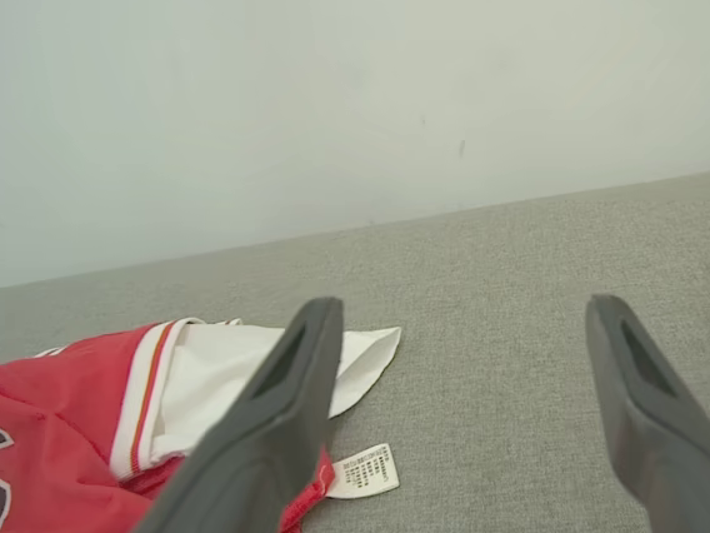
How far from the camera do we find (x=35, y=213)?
2.559ft

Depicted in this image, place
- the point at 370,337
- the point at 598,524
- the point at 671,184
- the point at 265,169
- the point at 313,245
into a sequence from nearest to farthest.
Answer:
the point at 598,524 → the point at 370,337 → the point at 671,184 → the point at 313,245 → the point at 265,169

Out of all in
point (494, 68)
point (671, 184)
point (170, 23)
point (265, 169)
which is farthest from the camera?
point (265, 169)

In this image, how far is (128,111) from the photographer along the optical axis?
683 millimetres

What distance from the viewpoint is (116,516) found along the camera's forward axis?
236 millimetres

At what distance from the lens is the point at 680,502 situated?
0.066 m

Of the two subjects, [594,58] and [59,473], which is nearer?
[59,473]

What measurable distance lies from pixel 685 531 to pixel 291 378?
2.14 inches

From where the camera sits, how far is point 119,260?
78.8 centimetres

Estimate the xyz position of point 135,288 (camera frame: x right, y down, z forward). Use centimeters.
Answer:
(-16.5, 1.6, 51.9)

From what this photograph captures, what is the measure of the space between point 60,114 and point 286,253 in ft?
1.158

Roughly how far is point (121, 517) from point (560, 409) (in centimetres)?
17.5

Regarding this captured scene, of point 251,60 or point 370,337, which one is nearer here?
point 370,337

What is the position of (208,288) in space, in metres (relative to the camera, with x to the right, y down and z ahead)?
(-0.104, 0.016, 0.481)

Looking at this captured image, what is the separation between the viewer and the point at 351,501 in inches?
10.47

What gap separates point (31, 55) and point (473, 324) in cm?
56.5

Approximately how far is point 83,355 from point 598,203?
33.7 cm

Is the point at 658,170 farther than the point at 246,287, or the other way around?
the point at 658,170

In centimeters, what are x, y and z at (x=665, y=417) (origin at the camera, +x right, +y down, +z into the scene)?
(4.0, 2.0, 7.5)

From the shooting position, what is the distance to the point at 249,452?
0.263ft

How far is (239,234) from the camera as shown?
0.732 m

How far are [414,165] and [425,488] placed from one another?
17.00 inches

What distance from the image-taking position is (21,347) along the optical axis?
0.480 metres
